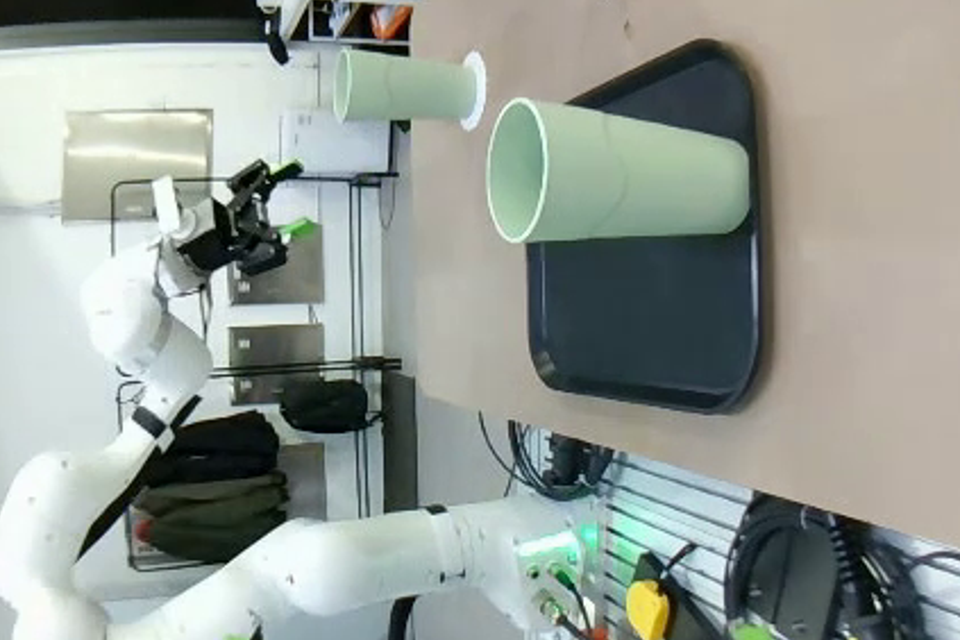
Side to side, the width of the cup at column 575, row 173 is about 7.4 cm.
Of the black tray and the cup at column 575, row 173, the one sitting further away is the black tray.
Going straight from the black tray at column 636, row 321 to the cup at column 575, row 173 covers 22.9 cm.
